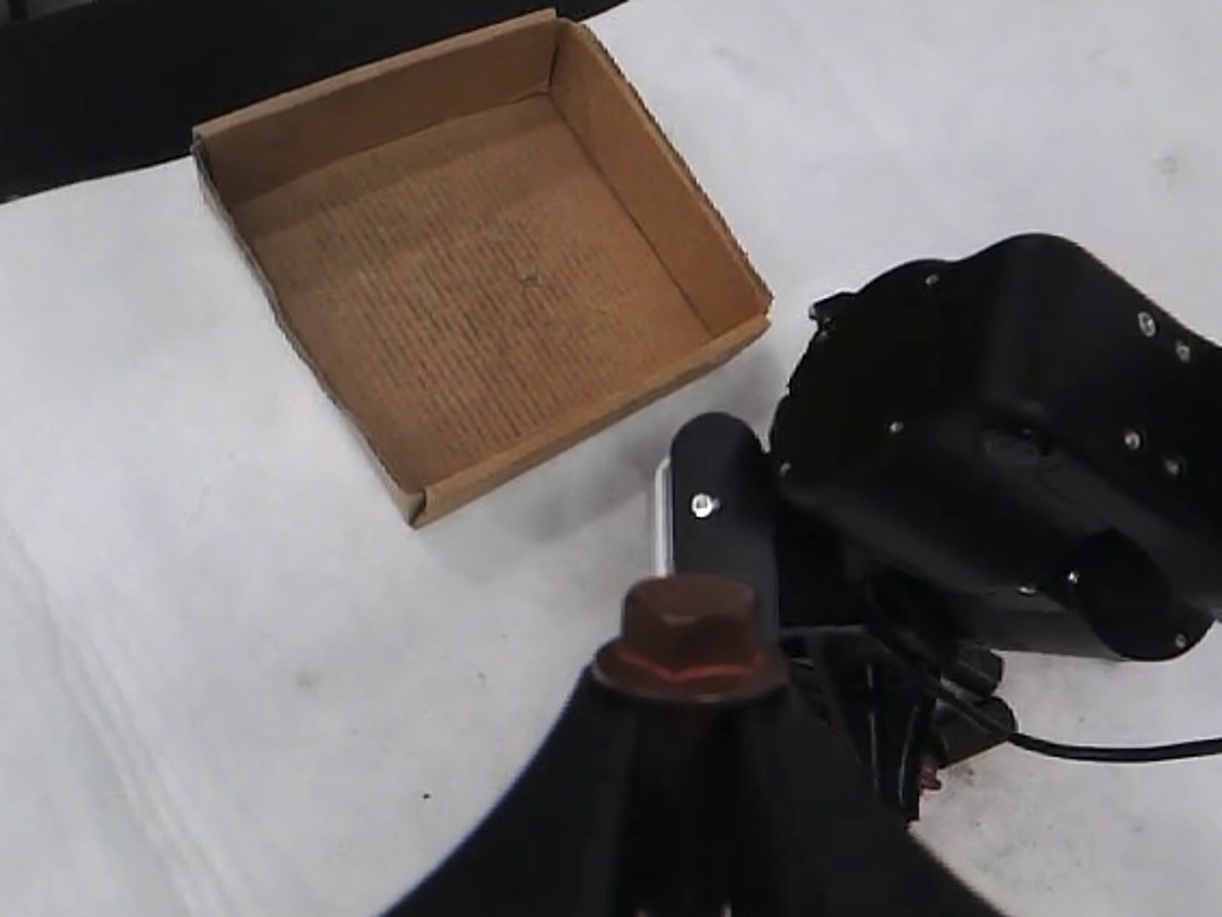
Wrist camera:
<question>Tell me which of the cardboard box and the bolt sits nearer to the lens. Reply in plain English.</question>
<answer>Of the two, the cardboard box and the bolt, the one nearest the camera is the bolt.</answer>
<question>what is distance of the tabletop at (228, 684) to the camera
Reply in plain English.</question>
<answer>In this image, the depth of the tabletop is roughly 343 mm.</answer>
<question>width of the bolt? Reply in plain English.</question>
<answer>The true width of the bolt is 16 mm.</answer>
<question>How wide is the cardboard box from the gripper's point of view? Reply in plain English.</question>
<answer>The cardboard box has a width of 164 mm.</answer>
